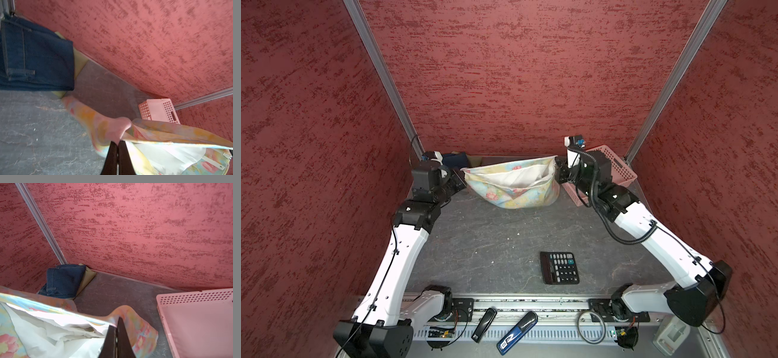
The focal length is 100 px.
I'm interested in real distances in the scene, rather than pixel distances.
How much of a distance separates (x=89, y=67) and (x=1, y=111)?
1.125ft

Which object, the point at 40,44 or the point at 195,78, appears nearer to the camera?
the point at 40,44

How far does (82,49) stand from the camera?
54.5 cm

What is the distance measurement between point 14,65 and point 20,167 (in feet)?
0.868

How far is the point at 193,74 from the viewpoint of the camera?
0.579m

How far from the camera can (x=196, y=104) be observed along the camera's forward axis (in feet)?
2.585

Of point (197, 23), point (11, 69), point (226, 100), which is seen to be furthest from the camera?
point (226, 100)

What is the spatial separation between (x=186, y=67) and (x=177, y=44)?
165 mm

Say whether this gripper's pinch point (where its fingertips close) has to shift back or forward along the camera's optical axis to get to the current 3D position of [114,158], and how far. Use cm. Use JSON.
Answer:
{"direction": "back", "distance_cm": 2.7}

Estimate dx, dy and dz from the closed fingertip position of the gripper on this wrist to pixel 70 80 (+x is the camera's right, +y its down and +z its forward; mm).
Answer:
(-176, -75, 280)

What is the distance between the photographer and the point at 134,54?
1.704ft

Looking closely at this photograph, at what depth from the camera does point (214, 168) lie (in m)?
0.191

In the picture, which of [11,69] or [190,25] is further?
[190,25]

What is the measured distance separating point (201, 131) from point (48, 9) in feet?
2.041

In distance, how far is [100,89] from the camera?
1.693ft

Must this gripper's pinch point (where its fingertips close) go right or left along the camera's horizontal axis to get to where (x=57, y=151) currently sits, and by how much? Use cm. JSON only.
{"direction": "left", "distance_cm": 19.1}

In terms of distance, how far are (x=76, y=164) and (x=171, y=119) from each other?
0.714 m

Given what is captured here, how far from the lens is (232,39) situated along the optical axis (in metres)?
0.405

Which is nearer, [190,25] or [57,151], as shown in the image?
[57,151]

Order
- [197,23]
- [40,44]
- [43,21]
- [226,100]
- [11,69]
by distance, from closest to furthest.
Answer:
[11,69], [40,44], [197,23], [43,21], [226,100]

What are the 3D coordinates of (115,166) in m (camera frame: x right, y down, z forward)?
(0.000, 0.048, 0.064)

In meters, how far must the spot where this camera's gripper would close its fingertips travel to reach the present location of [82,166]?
0.342

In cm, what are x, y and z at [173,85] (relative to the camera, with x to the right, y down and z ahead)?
(39.7, -1.2, 68.3)

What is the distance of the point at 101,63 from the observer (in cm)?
60.0

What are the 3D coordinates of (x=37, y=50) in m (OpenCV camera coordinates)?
(-0.253, -0.112, 0.318)

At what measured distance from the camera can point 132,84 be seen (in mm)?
723

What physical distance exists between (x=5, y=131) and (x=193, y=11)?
2.262 feet
